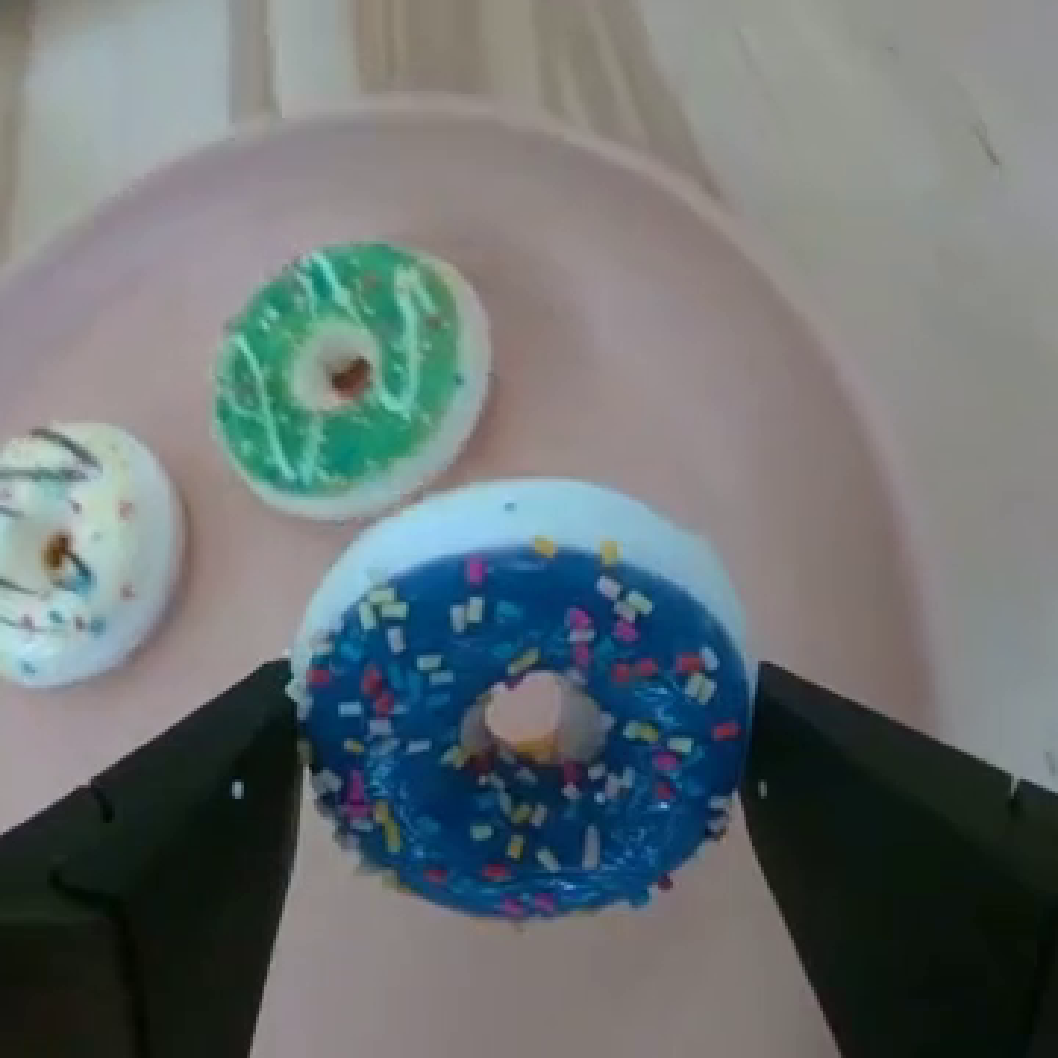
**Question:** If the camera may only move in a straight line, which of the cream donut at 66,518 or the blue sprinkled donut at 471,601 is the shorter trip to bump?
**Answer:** the blue sprinkled donut

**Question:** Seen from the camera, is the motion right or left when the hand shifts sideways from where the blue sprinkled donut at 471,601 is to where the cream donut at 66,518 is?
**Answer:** left

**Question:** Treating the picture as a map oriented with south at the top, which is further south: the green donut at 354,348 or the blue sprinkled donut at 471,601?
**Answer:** the green donut

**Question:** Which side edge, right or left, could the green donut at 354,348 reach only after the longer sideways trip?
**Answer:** right

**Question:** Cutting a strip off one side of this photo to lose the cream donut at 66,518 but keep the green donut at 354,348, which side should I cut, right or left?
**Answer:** left

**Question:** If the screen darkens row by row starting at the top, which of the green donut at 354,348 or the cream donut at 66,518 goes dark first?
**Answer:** the green donut

